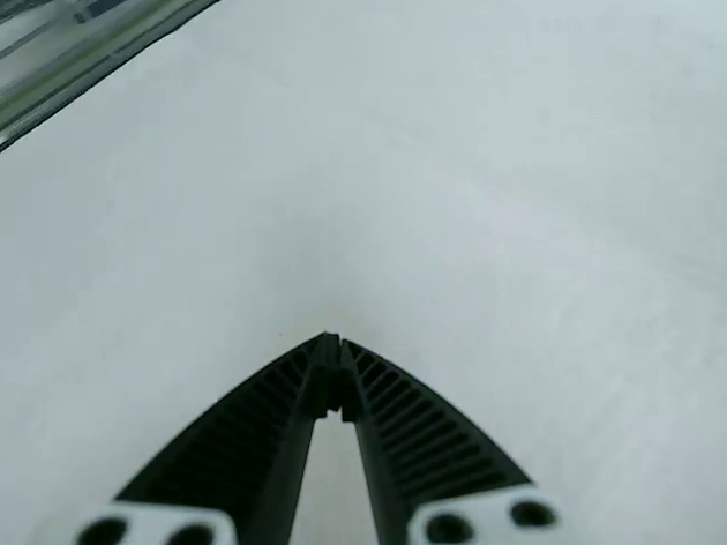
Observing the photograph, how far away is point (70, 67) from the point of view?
0.411 m

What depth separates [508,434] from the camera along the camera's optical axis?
19.0 cm

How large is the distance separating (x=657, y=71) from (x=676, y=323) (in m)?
0.145

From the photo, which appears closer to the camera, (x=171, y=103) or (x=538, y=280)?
(x=538, y=280)

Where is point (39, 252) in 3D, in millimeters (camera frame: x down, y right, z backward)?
(-11, -183, -297)

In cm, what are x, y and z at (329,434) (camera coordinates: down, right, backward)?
(6.3, -1.3, -20.4)

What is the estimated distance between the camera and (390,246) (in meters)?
0.249

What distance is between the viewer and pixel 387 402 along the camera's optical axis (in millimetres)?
105

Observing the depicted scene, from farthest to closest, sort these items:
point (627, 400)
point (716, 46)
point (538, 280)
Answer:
point (716, 46)
point (538, 280)
point (627, 400)

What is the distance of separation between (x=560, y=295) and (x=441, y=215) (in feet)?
0.224

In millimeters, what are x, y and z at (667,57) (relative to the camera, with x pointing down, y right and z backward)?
(-113, 159, -273)

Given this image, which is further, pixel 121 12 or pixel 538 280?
pixel 121 12

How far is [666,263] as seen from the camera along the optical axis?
0.213 metres

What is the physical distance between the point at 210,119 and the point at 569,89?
0.217 meters

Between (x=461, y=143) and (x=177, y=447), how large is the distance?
0.226 metres

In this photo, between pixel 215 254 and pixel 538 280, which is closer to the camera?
pixel 538 280

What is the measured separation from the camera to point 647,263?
215mm

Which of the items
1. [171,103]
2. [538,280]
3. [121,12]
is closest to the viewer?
[538,280]

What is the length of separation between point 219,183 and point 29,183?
0.138 metres

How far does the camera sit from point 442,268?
0.236m

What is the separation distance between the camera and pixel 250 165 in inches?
11.99

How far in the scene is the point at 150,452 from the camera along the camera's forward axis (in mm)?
214
